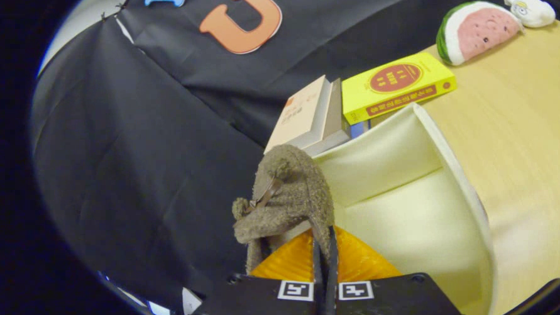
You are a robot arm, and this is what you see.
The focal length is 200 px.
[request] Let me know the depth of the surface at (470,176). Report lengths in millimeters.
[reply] ~186 mm
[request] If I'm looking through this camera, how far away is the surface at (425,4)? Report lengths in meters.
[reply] ~0.345 m
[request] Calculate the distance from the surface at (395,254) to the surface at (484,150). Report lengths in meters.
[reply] ~0.222 m
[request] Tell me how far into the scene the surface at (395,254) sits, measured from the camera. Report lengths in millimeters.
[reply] ~211 mm
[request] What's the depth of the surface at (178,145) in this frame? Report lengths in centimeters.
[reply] ~81.1 cm
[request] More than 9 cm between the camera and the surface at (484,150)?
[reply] yes
